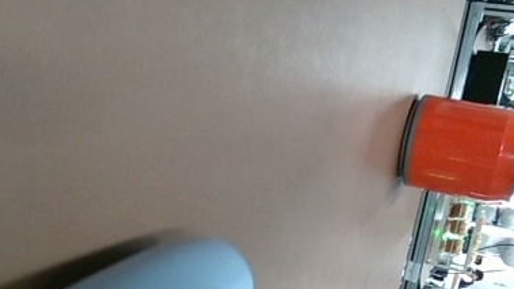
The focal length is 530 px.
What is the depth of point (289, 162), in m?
0.464
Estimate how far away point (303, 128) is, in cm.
47.4
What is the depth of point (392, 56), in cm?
74.2
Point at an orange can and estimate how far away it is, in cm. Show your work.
Pixel: (461, 148)
Opposite edges: (453, 194), (471, 103)
Span in the image = √((471 − 453)² + (194 − 103)²) = 93 px
Actual span ≈ 17.2 cm
Depth = focal length × actual span / span in the image = 530 × 17.2 / 93 = 98.0 cm
